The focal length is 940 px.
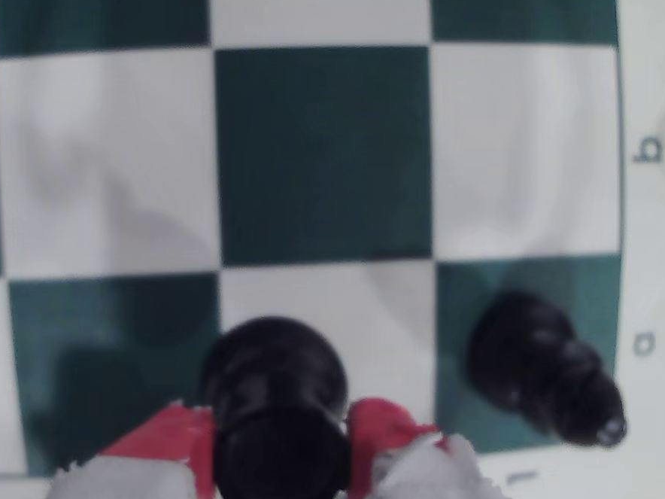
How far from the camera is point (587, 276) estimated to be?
0.548 feet

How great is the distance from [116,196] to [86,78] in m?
0.021

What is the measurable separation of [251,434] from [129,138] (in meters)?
0.064

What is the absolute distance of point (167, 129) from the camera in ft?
0.502

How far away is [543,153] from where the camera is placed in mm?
162

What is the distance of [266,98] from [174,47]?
0.058ft

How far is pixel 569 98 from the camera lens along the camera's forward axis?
0.161 metres

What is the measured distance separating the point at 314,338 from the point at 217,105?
4.6 cm

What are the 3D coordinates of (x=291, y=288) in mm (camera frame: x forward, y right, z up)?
(160, -7, -7)

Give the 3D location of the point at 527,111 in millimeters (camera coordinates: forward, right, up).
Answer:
(160, 35, 24)

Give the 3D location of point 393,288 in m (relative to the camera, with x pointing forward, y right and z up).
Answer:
(0.162, 0.011, -0.007)

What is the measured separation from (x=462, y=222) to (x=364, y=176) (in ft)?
0.063

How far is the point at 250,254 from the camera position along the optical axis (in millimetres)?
158

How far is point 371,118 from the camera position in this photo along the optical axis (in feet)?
0.516

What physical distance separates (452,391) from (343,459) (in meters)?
0.060

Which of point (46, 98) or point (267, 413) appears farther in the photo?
point (46, 98)

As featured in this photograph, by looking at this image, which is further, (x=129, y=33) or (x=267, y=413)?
(x=129, y=33)

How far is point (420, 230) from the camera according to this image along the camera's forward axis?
161mm

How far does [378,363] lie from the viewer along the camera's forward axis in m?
0.164

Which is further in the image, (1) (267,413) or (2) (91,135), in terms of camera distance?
(2) (91,135)

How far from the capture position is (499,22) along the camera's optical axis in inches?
6.19
